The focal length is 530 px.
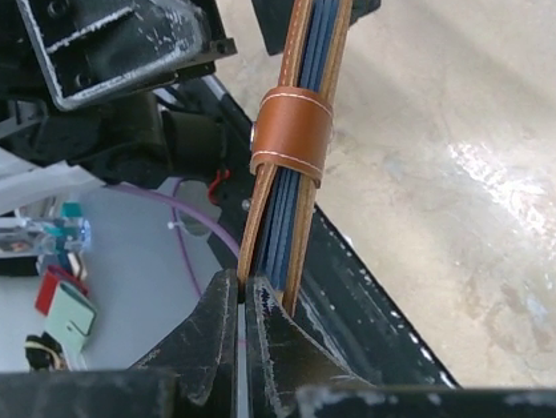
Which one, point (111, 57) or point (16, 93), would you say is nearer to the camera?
point (111, 57)

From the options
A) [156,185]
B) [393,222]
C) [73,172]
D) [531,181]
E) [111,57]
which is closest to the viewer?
[111,57]

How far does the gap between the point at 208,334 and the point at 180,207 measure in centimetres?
46.1

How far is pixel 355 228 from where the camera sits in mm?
402

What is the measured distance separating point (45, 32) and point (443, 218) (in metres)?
0.257

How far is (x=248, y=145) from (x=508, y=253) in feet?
0.829

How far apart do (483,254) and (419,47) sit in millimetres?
144

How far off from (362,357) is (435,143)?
0.164 m

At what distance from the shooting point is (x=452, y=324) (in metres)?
0.340

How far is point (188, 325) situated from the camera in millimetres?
100

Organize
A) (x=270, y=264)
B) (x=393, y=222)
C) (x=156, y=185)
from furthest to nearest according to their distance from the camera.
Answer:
1. (x=156, y=185)
2. (x=393, y=222)
3. (x=270, y=264)

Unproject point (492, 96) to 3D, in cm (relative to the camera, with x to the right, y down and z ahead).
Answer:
(12.8, -6.7, 32.1)

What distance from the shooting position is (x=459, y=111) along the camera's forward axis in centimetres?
33.7

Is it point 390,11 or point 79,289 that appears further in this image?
point 79,289

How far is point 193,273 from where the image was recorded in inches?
22.01

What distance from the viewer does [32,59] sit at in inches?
11.37

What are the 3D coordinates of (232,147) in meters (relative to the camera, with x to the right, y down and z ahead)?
(-0.044, -0.059, 0.498)

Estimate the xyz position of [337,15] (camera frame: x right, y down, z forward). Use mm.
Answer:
(17, -56, 153)

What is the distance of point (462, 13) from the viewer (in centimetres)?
33.5

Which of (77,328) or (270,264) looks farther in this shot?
(77,328)

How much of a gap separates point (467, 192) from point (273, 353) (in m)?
0.276

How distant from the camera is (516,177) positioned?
1.017ft

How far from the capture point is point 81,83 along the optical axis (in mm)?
214
